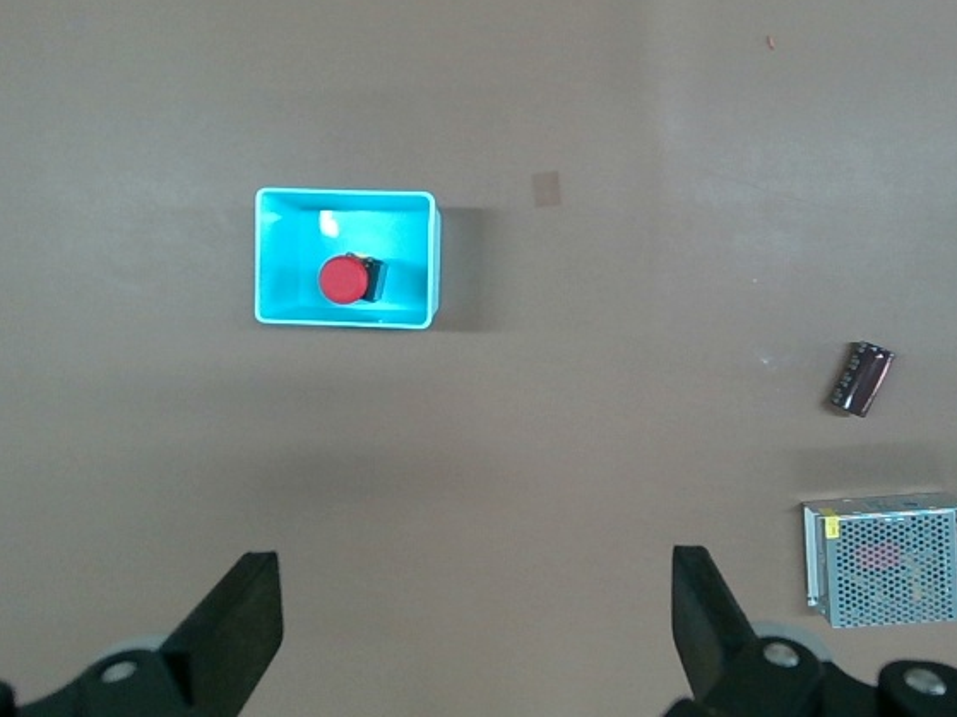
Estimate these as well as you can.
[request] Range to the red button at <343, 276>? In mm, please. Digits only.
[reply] 518
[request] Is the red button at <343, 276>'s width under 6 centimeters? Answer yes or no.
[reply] Yes.
